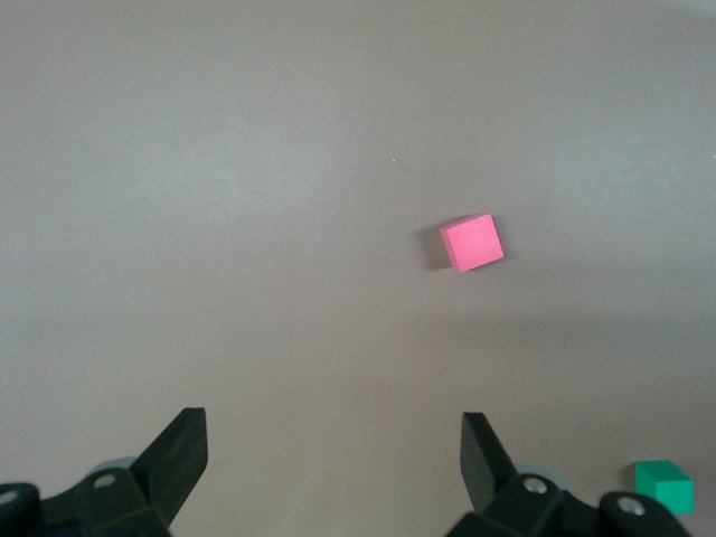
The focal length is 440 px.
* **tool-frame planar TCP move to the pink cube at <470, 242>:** 15.0 cm to the right, 6.7 cm up
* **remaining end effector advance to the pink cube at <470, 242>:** 40.1 cm
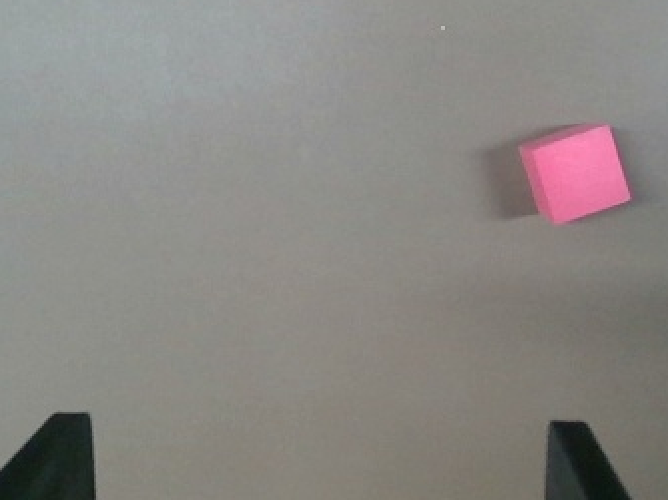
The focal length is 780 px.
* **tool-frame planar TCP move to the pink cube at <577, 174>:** 16.4 cm to the right, 2.6 cm up
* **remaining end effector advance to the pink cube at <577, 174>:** 41.4 cm
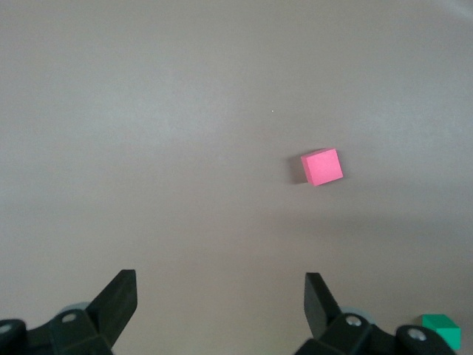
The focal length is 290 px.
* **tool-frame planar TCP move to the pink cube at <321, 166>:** 17.3 cm to the right, 5.4 cm up
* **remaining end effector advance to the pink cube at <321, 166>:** 40.5 cm
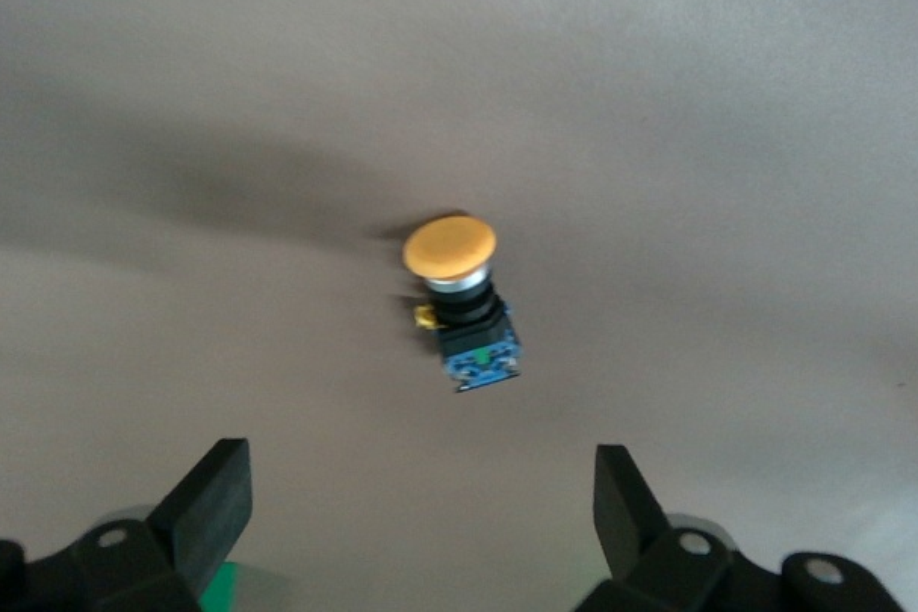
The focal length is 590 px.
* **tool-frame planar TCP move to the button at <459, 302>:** 1.0 cm to the right, 3.4 cm up
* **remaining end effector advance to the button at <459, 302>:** 9.3 cm
